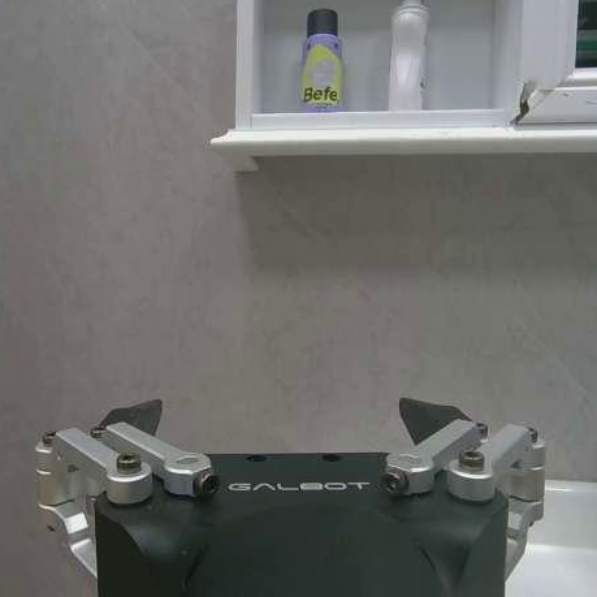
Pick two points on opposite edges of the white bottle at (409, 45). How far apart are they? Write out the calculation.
Actual size: about 3.4 cm
Edge pixels: (392, 44), (424, 46)
Size in pixels = sqrt((424 - 392)^2 + (46 - 44)^2) = 32 px
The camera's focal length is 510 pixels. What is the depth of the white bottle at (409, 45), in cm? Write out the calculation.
Depth = focal length * actual size / size in pixels = 510 * 3.4 / 32 = 54.2 cm
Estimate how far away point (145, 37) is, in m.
0.64
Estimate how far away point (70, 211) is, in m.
0.67
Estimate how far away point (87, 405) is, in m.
0.68
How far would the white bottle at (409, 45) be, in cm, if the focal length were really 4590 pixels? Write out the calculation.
Depth = focal length * actual size / size in pixels = 4590 * 3.4 / 32 = 487.7 cm
